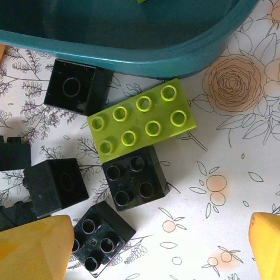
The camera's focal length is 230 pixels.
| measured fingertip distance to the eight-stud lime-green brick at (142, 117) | 2.7 inches. |
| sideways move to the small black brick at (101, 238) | Left 1.4 inches. |
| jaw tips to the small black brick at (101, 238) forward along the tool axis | 1.3 inches. |
